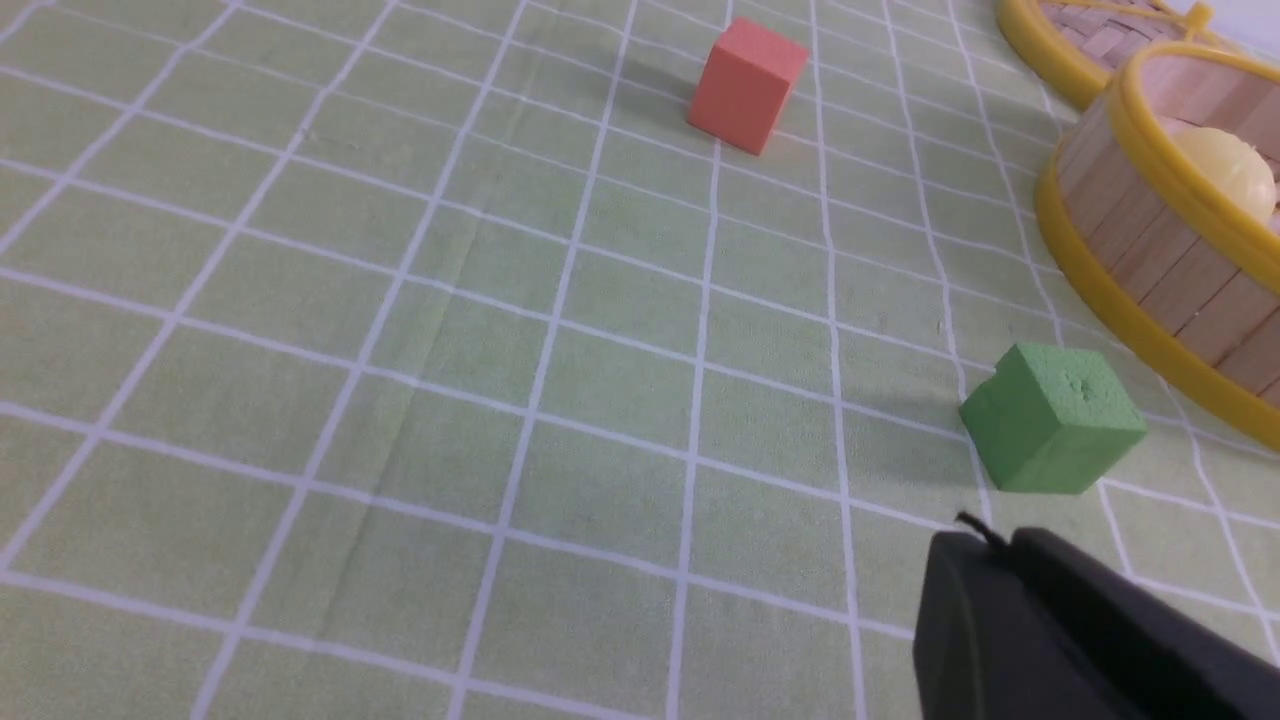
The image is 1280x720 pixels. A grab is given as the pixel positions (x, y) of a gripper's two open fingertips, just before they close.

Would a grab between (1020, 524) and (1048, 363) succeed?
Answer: Yes

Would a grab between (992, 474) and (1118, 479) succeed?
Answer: Yes

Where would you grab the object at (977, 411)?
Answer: [[991, 351], [1067, 533]]

